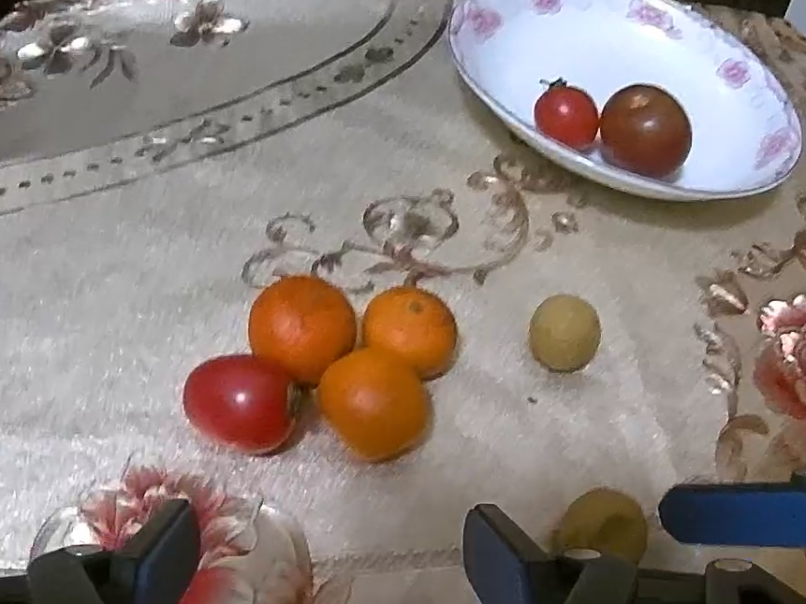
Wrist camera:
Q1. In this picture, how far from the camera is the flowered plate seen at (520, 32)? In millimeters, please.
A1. Around 330 millimeters.

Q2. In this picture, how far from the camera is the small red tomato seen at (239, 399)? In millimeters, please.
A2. Around 196 millimeters.

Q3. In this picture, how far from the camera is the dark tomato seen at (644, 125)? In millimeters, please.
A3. Around 254 millimeters.

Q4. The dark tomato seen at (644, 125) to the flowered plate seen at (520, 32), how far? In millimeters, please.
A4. Around 111 millimeters.

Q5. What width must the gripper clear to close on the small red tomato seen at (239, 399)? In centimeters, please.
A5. Around 3.4 centimeters.

